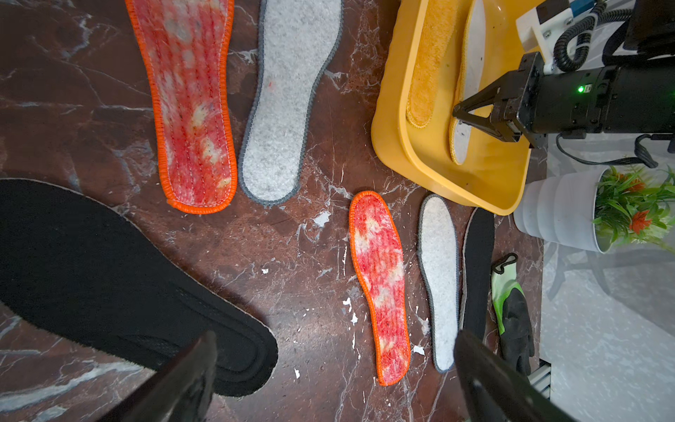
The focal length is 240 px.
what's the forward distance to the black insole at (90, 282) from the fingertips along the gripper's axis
6.5cm

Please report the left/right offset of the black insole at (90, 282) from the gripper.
17.4cm to the left

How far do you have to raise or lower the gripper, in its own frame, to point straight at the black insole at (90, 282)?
3.0cm down

